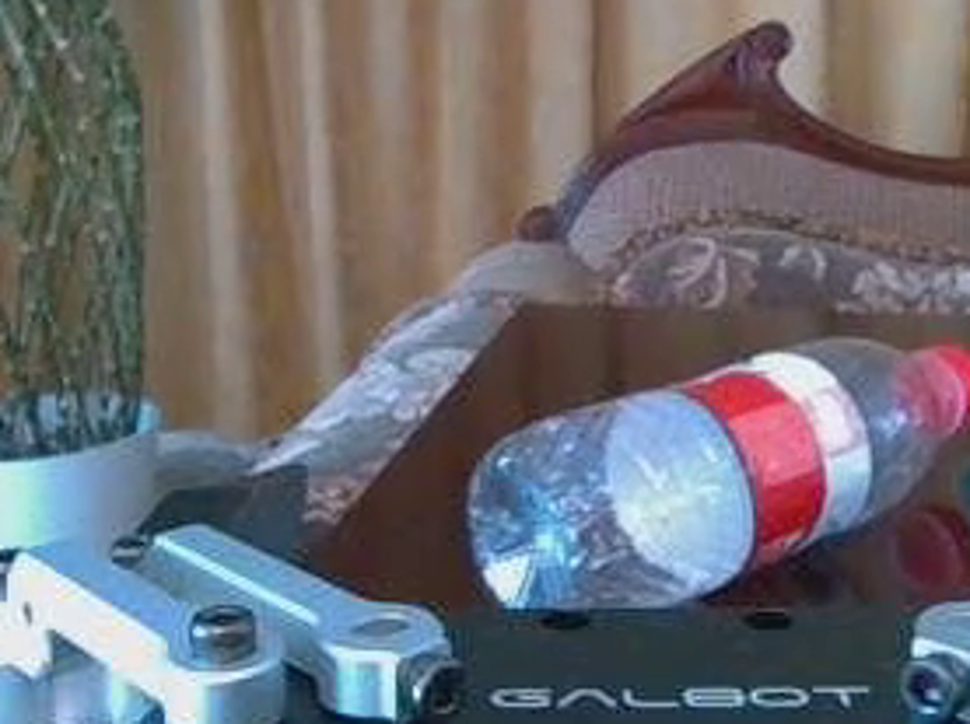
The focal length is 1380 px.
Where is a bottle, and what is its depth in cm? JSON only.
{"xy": [642, 501], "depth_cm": 39.0}
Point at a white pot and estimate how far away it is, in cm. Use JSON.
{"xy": [89, 494], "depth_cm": 191.1}
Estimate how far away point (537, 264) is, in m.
1.82
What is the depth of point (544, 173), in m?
2.46
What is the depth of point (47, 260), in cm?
205.0
